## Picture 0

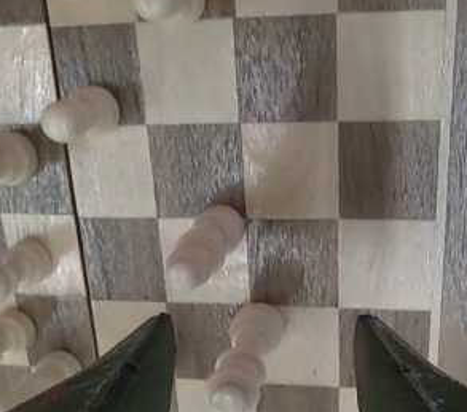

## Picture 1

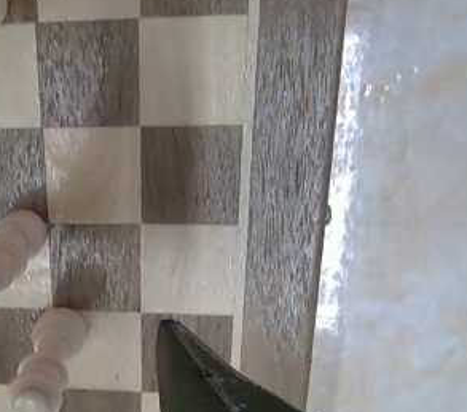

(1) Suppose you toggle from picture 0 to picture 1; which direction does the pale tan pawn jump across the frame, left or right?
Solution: Left
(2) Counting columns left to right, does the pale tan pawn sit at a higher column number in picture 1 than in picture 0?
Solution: No
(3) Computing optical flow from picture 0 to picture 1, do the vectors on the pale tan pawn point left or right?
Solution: Left
